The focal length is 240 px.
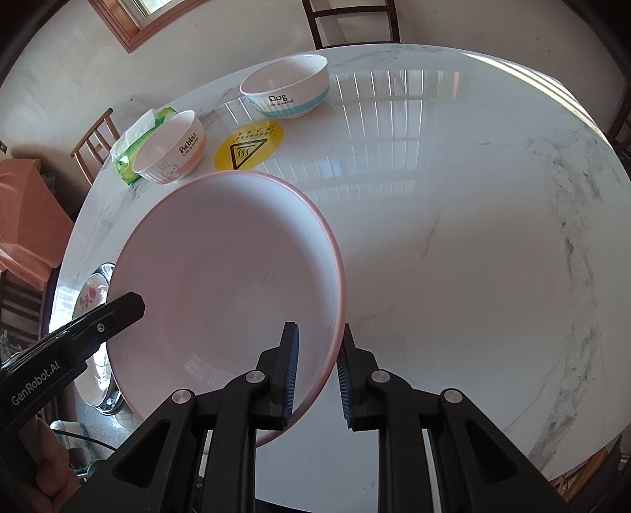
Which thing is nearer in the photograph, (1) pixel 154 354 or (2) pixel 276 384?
(2) pixel 276 384

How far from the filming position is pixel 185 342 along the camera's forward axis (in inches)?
5.92

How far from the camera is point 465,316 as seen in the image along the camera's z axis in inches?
5.97

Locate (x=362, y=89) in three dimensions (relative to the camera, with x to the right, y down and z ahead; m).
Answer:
(0.068, -0.249, 0.267)

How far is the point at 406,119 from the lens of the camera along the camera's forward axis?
22.9 centimetres

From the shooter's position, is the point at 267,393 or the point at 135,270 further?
the point at 135,270

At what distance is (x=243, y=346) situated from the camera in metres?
0.154

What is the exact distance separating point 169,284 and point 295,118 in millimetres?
245

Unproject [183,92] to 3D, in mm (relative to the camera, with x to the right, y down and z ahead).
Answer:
(-657, -881, 846)

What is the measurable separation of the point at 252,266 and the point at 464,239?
16.6 centimetres

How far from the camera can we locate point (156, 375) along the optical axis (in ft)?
0.415

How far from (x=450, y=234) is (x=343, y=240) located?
0.296 feet

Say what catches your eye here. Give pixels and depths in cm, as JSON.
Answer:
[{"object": "large pink bowl", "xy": [221, 276], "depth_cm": 16.2}, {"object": "pink rabbit bowl", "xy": [172, 148], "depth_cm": 22.2}]

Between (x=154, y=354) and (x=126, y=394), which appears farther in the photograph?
(x=154, y=354)

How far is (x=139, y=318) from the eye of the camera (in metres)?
0.125

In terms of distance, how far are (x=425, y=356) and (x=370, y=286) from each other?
0.219 ft

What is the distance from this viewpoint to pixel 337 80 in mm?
289

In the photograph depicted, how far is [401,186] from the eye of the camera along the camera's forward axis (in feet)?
0.656
